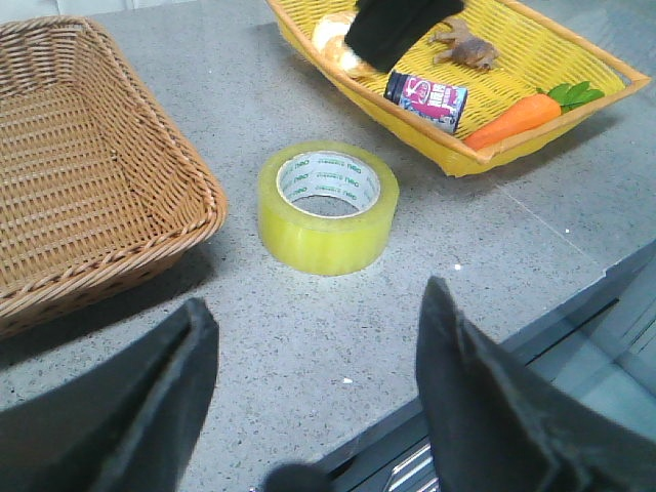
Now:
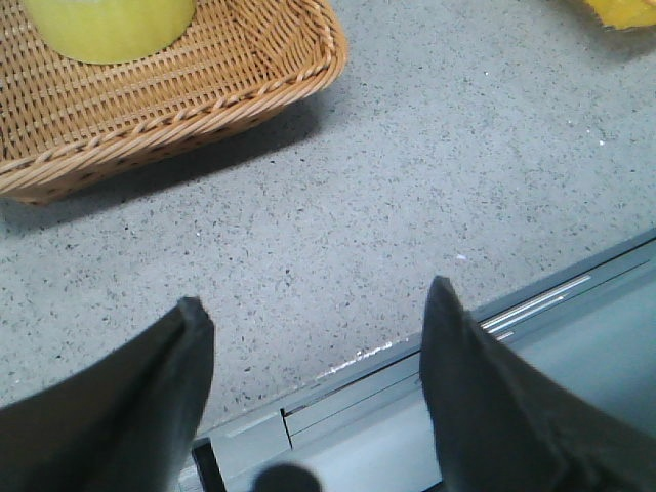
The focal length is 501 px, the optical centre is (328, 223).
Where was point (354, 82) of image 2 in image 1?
[243, 233]
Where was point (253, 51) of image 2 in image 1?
[149, 214]
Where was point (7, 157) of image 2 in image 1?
out of view
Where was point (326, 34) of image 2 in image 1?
[208, 195]
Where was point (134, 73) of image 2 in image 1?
[32, 241]
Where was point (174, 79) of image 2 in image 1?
[72, 244]
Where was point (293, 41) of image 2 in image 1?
[183, 203]
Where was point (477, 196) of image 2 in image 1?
[357, 322]
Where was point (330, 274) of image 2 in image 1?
[222, 413]
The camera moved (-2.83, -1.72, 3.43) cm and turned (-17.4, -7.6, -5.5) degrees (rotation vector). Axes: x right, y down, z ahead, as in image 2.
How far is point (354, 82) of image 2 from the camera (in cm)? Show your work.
Same point in image 1: (243, 233)
Lens distortion: small
Without the rotation = (243, 233) rotated by (17.4, 7.6, 5.5) degrees = (315, 72)
Disparity in x = 315 - 354 = -39 px
Pixels from centre = 315 - 328 = -13 px
Depth = (focal length * move right - pixels from centre * move ahead) / disparity = (501 * (-2.83) - (-13) * 3.43) / (-39) = (-1417.83 - (-44.59)) / (-39) = -1373.24 / (-39) = 35.2 cm
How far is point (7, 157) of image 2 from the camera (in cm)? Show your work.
Same point in image 1: out of view, so can't triangulate
Depth by eye: about 31.1 cm
